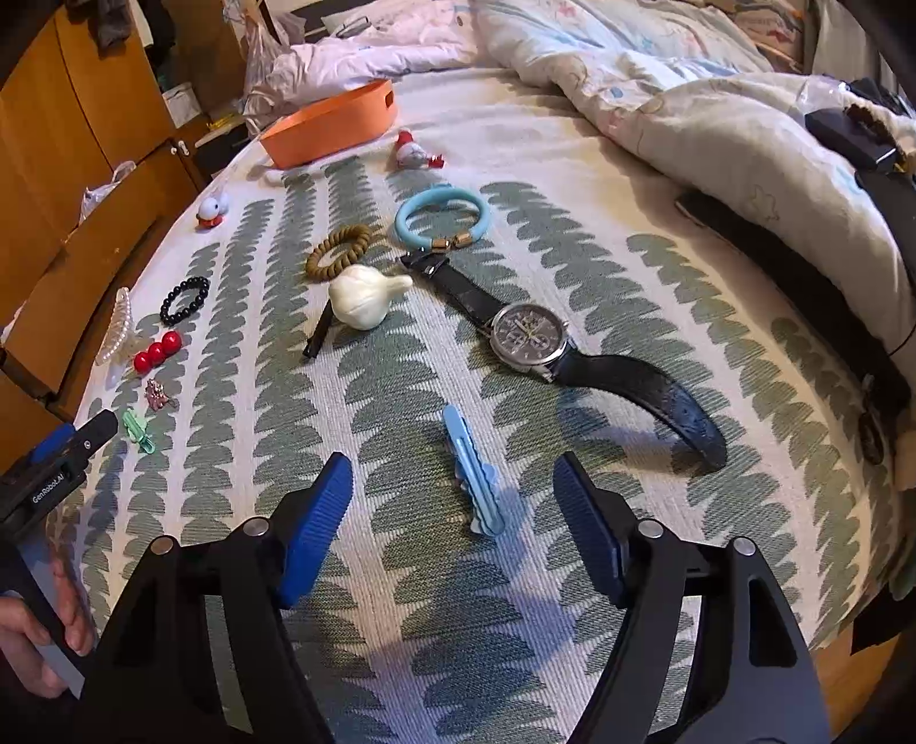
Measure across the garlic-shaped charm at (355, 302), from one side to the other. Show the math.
True span ≈ 3.1 cm
Edges: (340, 320), (381, 273)
Apparent span = sqrt((381 - 340)^2 + (320 - 273)^2) = 62 px
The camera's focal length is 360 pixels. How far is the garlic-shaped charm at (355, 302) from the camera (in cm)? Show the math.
Distance from the camera = focal length * true span / apparent span = 360 * 3.1 / 62 = 18.0 cm
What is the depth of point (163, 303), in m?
0.275
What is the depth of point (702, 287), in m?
0.179
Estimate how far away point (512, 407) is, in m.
0.158
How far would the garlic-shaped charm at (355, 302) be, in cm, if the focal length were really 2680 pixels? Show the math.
Distance from the camera = focal length * true span / apparent span = 2680 * 3.1 / 62 = 134.0 cm
